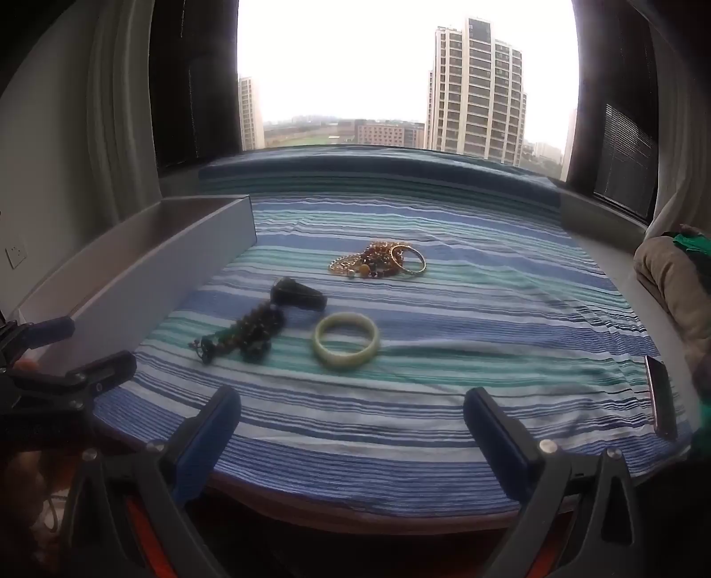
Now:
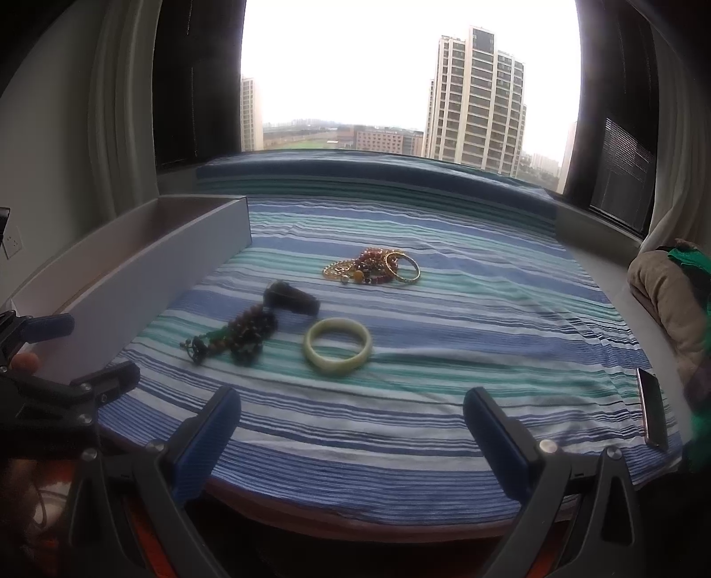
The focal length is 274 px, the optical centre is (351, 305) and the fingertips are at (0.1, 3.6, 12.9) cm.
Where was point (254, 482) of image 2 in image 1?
[265, 477]
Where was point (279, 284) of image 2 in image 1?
[285, 281]
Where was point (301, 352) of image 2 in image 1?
[310, 348]
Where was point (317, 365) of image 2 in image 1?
[326, 360]
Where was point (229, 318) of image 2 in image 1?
[237, 316]
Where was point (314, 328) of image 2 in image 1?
[322, 323]
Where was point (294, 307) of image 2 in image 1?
[302, 304]
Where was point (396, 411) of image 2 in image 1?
[406, 403]
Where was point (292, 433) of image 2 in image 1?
[302, 428]
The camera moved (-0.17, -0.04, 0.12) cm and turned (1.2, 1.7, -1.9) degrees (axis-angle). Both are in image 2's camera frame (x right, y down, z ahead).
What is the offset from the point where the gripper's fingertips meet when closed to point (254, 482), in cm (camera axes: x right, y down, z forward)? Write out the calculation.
Match in image 1: (265, 477)
Lens distortion: too large to triangulate
Depth by eye ~ 17.9 cm
Right of the camera ~ -7.9 cm
Down from the camera ~ 14.4 cm
Offset = (right, down, depth) - fingertips = (-7.9, 14.4, 17.9) - (0.1, 3.6, 12.9) = (-8.0, 10.8, 5.0) cm
Between the fingers? no
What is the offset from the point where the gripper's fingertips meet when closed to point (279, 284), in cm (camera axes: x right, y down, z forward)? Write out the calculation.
Match in image 1: (285, 281)
Lens distortion: small
Without the rotation = (285, 281) rotated by (-1.2, -1.7, 1.9) degrees = (277, 284)
Parallax in x = 277 - 279 = -2 px, too small to triangulate
Depth by eye ~ 34.5 cm
Right of the camera ~ -9.3 cm
Down from the camera ~ -2.8 cm
Offset = (right, down, depth) - fingertips = (-9.3, -2.8, 34.5) - (0.1, 3.6, 12.9) = (-9.4, -6.4, 21.6) cm
Between the fingers? no
